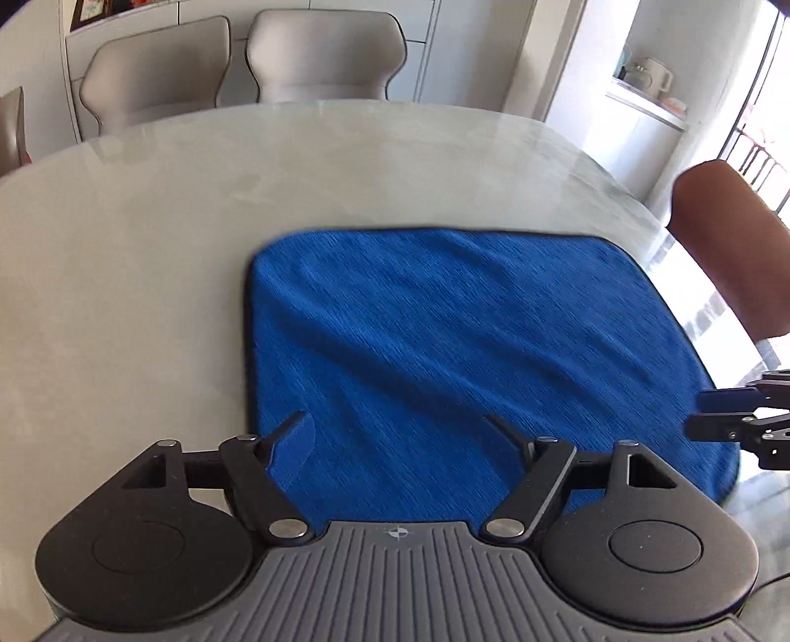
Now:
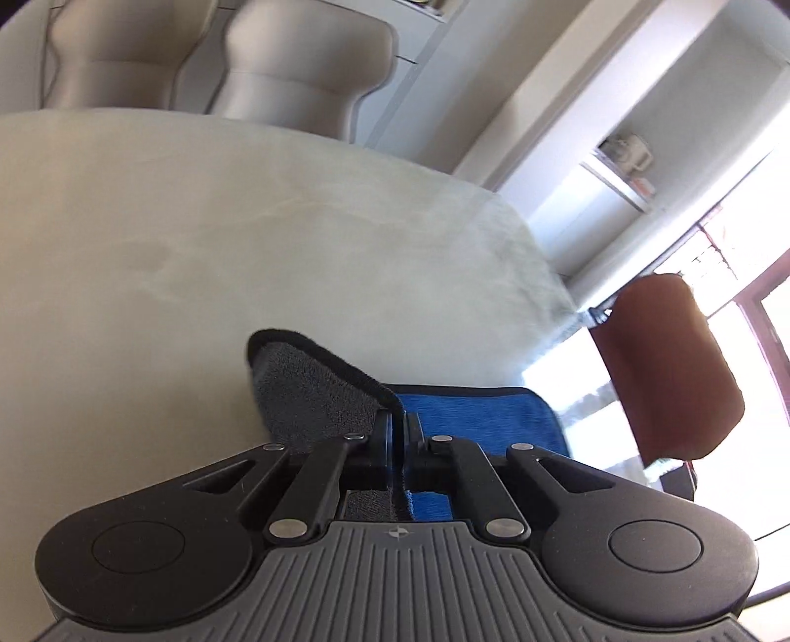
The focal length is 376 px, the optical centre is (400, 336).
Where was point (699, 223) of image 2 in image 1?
[736, 127]
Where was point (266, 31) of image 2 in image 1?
[284, 47]
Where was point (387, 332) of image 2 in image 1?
[460, 203]
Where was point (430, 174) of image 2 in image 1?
[466, 111]
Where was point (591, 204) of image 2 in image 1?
[634, 132]
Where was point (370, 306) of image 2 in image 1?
[441, 189]
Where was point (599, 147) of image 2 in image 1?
[619, 77]
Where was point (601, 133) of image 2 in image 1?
[613, 59]
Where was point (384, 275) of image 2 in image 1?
[447, 171]
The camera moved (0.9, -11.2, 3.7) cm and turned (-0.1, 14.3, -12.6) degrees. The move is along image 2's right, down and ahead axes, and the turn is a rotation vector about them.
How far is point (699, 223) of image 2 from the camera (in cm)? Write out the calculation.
Same point in image 1: (736, 127)
Lens distortion: too large to triangulate
Estimated depth ≈ 158.9 cm
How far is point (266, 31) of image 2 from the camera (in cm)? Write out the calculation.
Same point in image 1: (284, 47)
Lens distortion: too large to triangulate
Estimated depth ≈ 59.9 cm
